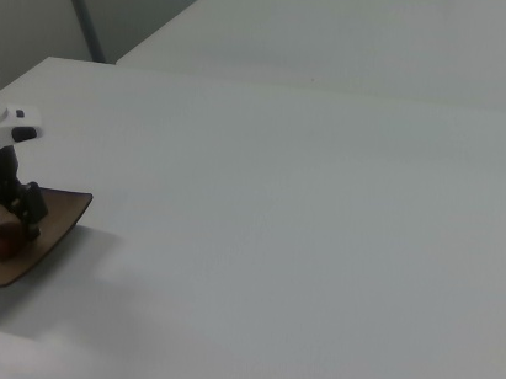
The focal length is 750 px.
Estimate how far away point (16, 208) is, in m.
1.120
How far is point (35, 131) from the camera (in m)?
1.075
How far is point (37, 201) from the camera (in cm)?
111.4
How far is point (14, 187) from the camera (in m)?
1.106
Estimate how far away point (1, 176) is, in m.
1.088
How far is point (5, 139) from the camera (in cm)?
105.9
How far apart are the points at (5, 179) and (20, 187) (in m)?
0.024
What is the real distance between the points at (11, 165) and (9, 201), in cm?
6.0
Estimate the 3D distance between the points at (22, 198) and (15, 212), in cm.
3.5
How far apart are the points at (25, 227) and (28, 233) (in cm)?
1.3
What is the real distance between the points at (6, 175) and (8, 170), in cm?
0.7
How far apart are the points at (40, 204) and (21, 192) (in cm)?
4.1
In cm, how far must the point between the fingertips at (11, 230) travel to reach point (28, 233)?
5.3
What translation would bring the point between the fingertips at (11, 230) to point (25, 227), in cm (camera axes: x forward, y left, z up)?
-4.2, -3.6, 1.1
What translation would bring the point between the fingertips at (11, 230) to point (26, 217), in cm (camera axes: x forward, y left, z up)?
-5.2, -4.2, 2.8
